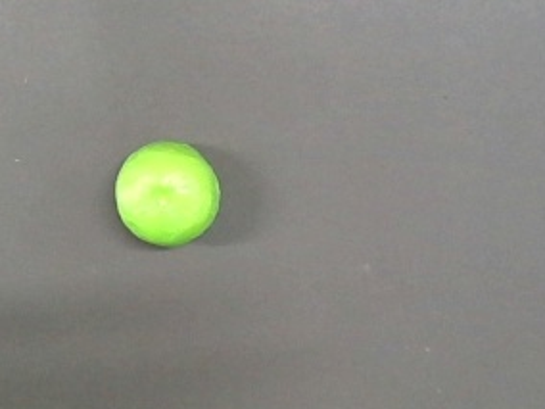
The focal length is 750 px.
Q: Estimate the distance from the camera to the spot at (31, 187).
A. 100.9cm
B. 58.6cm
A: B
Q: How much distance lies between the spot at (275, 217) and the spot at (390, 177), point to point?
A. 9.6cm
B. 19.0cm
A: A
Q: Can you measure the spot at (6, 319) to the spot at (31, 187)?
A. 2.9cm
B. 5.8cm
C. 11.5cm
D. 1.5cm
A: C
Q: How far back from the lens is the spot at (275, 217)?
A. 34.3cm
B. 59.5cm
A: B
Q: Compute the depth of the spot at (173, 196) in camera coordinates.
A. 92.9cm
B. 52.9cm
A: B
